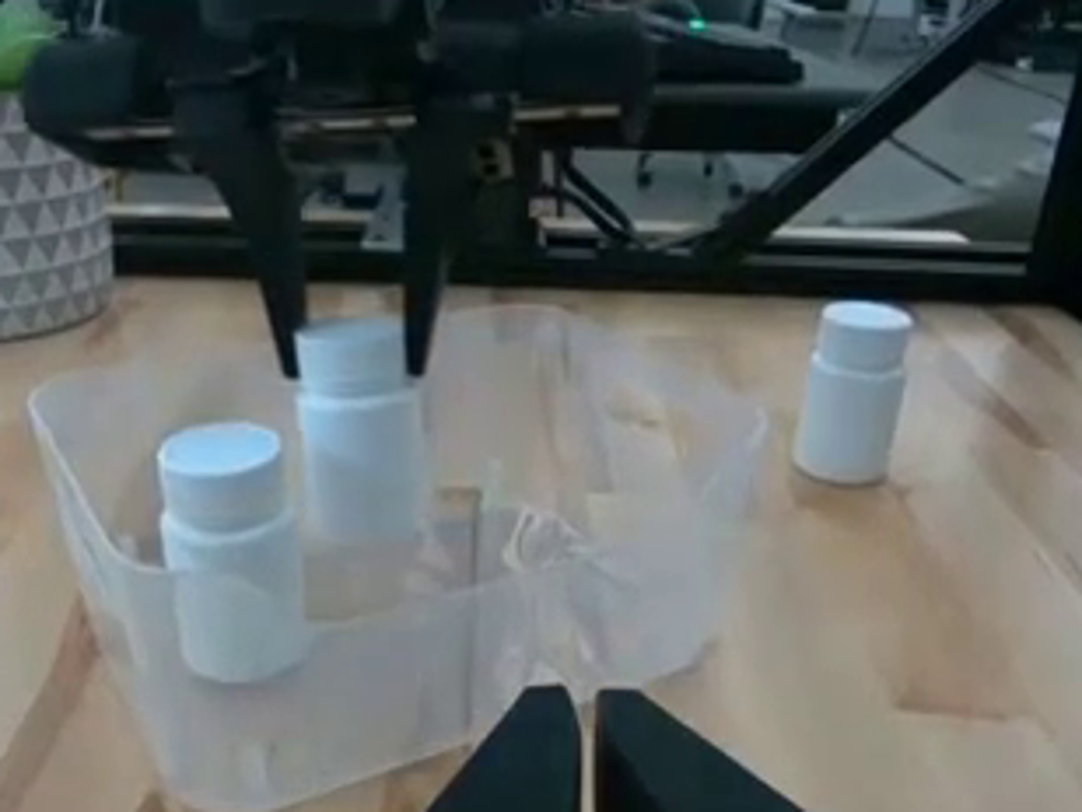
For a two-finger grasp, how wide is the white cap at 218,460 in meters? Answer: Around 0.033 metres.
Let me know the depth of the white cap at 218,460. Measure in meters. Answer: Around 0.317 metres.
